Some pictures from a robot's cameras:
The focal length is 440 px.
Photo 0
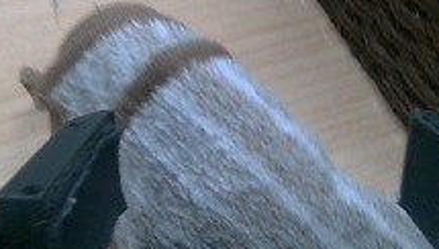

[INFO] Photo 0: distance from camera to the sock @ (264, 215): 13.2 centimeters
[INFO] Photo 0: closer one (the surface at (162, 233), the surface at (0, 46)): the surface at (162, 233)
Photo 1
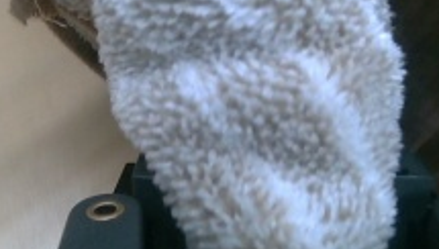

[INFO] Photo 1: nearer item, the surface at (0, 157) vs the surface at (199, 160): the surface at (199, 160)
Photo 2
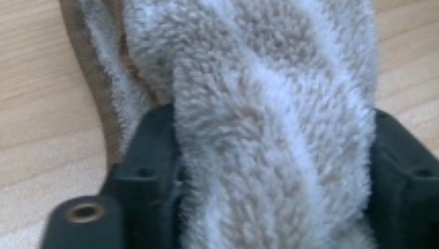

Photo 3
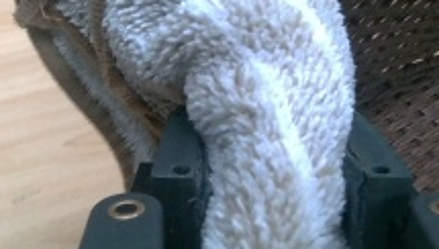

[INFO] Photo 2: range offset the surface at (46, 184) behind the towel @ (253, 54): 4.7 centimeters
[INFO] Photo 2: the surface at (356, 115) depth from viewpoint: 8.4 centimeters
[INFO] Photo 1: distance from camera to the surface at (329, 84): 7.0 centimeters
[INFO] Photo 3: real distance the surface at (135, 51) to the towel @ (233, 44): 2.0 centimeters
